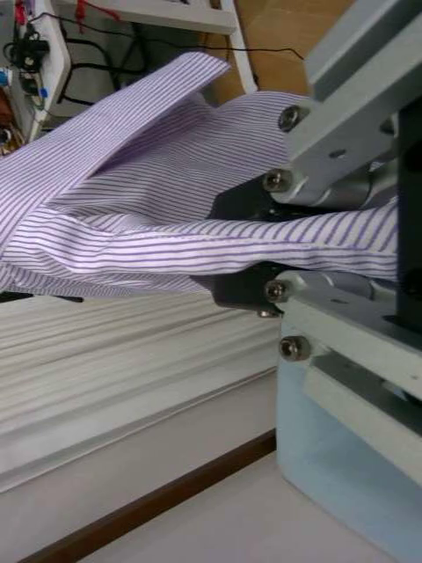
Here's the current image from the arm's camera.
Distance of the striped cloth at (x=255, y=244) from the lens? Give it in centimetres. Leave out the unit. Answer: 10.1
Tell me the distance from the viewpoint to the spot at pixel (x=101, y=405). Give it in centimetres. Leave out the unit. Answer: 95.0
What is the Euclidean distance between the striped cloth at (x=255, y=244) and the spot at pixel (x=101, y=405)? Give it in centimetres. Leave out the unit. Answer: 99.2
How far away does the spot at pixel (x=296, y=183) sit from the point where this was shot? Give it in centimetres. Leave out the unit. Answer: 9.1
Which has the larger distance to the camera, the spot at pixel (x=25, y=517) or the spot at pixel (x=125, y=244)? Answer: spot at pixel (x=25, y=517)
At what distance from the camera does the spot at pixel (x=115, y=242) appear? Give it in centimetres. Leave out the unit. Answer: 12.1
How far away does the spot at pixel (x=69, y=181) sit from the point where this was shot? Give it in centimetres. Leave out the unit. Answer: 14.7
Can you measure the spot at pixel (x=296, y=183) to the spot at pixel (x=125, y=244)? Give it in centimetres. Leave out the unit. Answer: 5.7
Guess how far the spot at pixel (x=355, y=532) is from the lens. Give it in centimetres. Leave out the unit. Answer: 56.0
